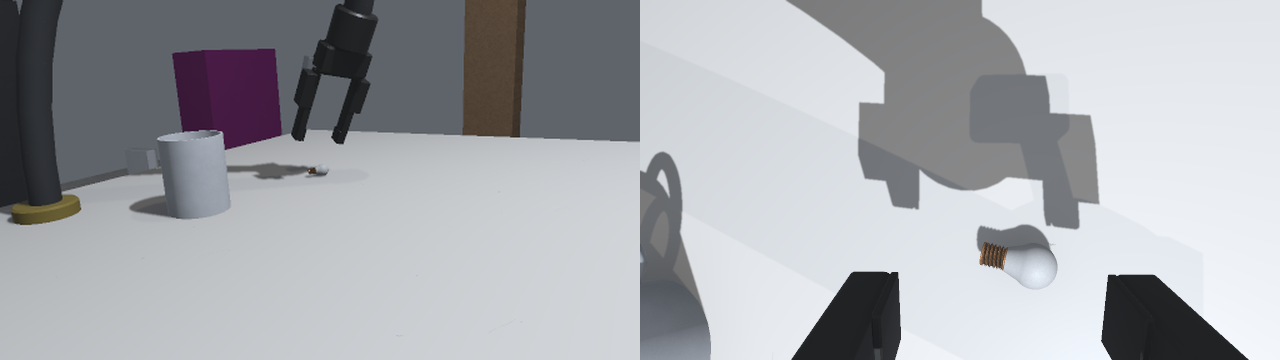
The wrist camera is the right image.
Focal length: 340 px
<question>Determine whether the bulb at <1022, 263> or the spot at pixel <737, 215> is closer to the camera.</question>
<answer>bulb at <1022, 263></answer>
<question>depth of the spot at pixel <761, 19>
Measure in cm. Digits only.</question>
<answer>23.6</answer>
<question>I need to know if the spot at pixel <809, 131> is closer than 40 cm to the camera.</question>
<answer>yes</answer>
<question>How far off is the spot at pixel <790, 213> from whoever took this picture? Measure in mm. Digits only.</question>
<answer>207</answer>
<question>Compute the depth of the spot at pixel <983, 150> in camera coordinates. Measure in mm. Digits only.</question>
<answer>187</answer>
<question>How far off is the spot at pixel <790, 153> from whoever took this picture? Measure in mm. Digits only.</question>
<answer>214</answer>
